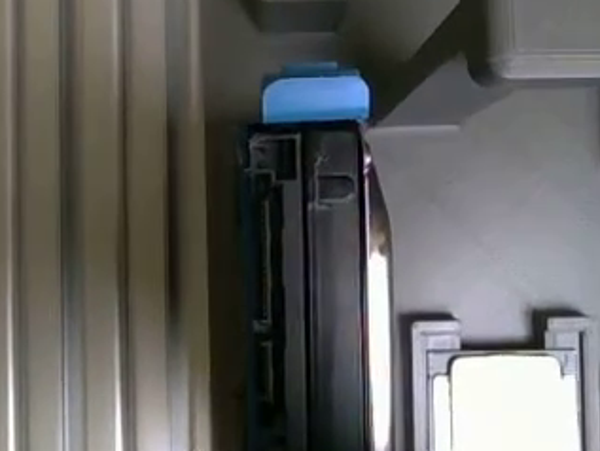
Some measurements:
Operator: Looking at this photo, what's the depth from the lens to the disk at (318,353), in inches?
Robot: The depth is 4.7 inches.
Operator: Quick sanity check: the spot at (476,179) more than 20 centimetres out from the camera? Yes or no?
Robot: yes
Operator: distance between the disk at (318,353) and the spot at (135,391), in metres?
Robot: I get 0.171 metres.
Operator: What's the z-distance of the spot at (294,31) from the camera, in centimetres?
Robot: Somewhere near 26.8 centimetres.
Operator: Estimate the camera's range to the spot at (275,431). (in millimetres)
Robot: It's 115 millimetres away.
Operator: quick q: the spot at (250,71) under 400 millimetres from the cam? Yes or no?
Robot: yes
